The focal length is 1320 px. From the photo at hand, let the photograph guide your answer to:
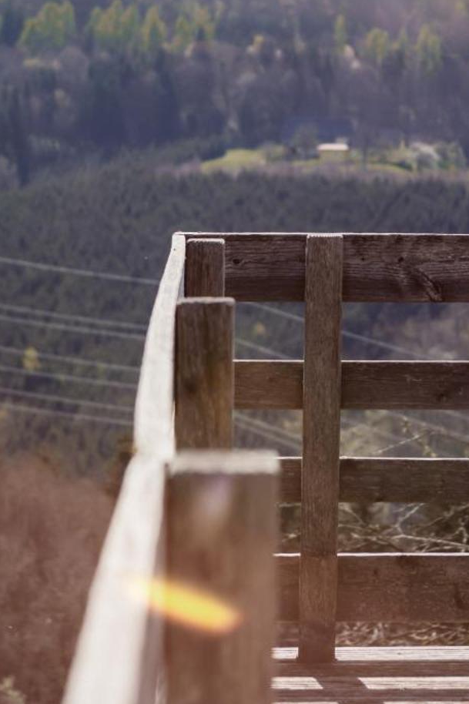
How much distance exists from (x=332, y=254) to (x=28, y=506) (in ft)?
203

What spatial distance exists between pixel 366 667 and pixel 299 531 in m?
0.47

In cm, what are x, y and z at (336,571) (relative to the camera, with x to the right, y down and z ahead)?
(32, 69, 427)

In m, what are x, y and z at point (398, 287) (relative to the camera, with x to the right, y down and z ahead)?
(0.52, -0.20, 4.20)

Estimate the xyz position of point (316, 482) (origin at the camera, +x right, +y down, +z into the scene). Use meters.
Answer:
(0.26, 0.41, 4.23)

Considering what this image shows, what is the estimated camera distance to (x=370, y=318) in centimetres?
6399

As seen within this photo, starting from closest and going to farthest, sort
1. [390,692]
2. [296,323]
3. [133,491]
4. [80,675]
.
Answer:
[80,675] < [133,491] < [390,692] < [296,323]

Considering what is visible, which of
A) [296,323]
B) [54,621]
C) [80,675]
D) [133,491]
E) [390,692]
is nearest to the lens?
[80,675]

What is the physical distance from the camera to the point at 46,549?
213ft

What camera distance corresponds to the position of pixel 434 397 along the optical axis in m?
4.16

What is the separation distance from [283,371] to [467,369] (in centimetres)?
59

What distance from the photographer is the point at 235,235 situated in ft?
14.2

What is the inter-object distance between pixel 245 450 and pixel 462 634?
28.4 feet

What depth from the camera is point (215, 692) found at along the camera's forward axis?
1305 mm

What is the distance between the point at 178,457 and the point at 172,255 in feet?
7.67

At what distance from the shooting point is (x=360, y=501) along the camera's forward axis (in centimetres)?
446

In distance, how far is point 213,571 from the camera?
130cm

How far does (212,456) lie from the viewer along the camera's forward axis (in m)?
1.33

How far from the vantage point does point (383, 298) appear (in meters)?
4.18

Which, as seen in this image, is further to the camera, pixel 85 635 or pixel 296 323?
pixel 296 323

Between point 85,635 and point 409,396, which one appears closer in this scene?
point 85,635

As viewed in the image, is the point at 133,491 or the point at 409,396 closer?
the point at 133,491

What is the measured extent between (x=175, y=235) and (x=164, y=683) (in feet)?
9.33
